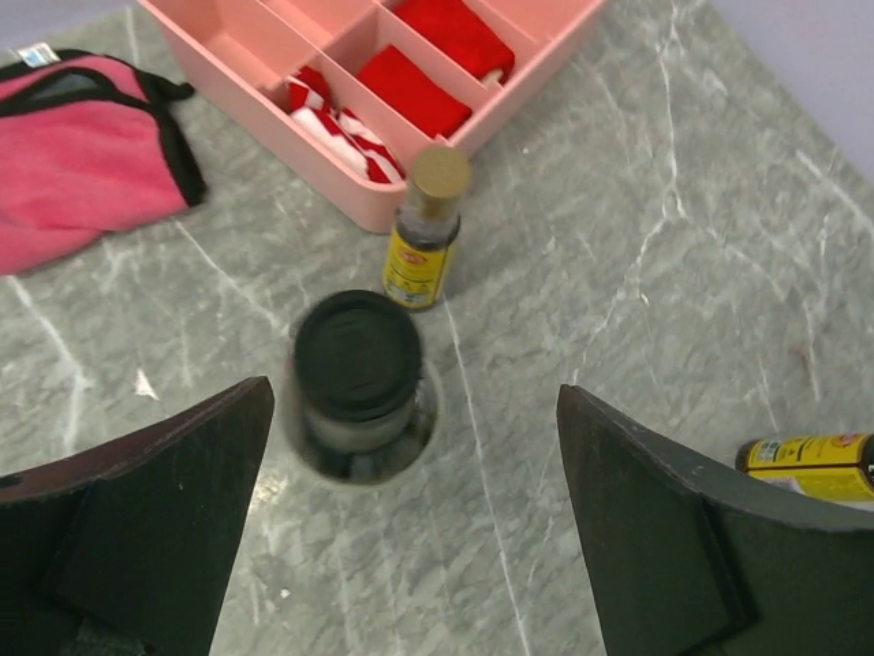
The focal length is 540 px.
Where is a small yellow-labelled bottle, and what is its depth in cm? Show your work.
Pixel: (426, 228)
Opposite edges: (396, 219), (458, 235)
Apparent size = sqrt((458 - 396)^2 + (235 - 219)^2) = 64 px
Actual size ≈ 3.5 cm
Depth = focal length * actual size / apparent size = 540 * 3.5 / 64 = 29.5 cm
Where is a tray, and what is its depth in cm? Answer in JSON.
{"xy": [238, 48], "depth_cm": 42.3}
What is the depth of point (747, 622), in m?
0.06
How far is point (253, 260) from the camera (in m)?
0.38
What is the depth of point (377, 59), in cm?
37.4
